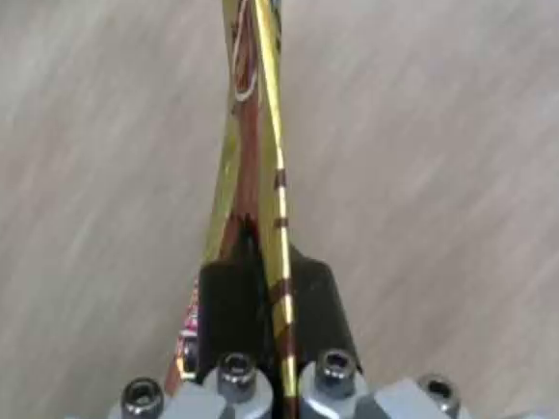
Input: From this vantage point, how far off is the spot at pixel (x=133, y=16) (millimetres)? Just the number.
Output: 232
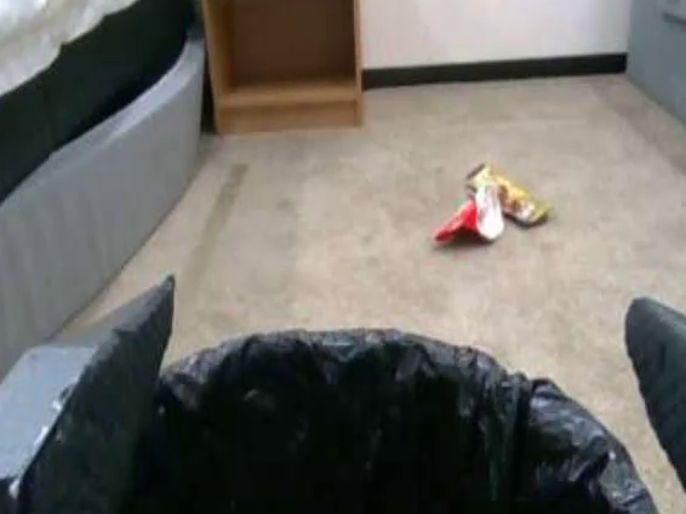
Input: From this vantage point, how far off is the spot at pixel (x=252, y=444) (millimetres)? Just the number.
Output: 328
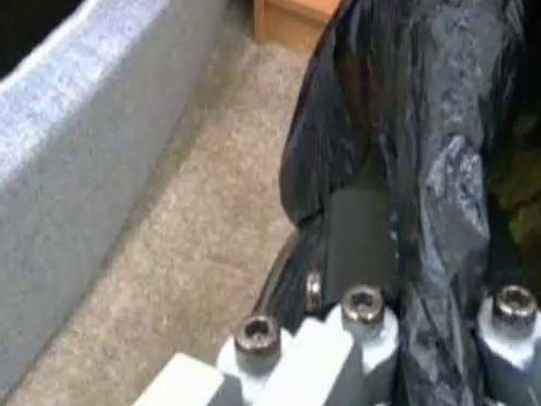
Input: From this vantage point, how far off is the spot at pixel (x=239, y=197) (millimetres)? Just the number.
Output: 602
